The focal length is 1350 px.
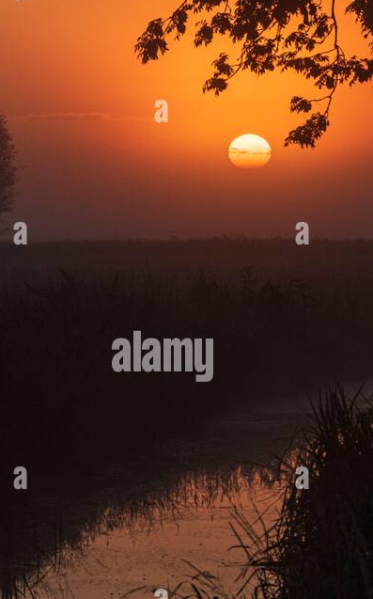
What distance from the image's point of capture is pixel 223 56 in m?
16.2

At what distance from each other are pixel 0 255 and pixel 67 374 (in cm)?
5330

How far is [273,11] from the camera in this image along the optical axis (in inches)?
625

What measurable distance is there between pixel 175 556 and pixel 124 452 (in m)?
5.41

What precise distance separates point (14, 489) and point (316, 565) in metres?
6.83

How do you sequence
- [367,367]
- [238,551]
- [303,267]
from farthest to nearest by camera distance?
[303,267] → [367,367] → [238,551]

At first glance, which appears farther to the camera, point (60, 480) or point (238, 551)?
point (60, 480)

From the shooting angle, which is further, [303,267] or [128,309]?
[303,267]

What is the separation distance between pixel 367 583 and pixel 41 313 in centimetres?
1616

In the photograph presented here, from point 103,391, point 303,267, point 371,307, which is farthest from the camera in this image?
point 303,267

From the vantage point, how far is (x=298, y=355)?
2522 cm

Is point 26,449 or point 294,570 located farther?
point 26,449

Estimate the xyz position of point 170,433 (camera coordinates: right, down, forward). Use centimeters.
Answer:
(-21, 178, 1799)

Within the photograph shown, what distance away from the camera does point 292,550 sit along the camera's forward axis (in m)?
9.02

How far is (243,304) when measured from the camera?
86.3 ft

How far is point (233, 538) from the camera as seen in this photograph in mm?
11707

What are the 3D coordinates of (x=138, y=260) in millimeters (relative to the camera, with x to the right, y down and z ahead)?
(-2295, -1873, 64978)

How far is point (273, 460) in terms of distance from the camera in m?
15.2

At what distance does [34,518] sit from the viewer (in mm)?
12546

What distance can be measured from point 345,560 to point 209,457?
342 inches

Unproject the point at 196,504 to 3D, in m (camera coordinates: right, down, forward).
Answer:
(0.10, 2.03, 13.28)

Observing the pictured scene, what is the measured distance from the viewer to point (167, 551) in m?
11.3

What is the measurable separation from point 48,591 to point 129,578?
27.2 inches
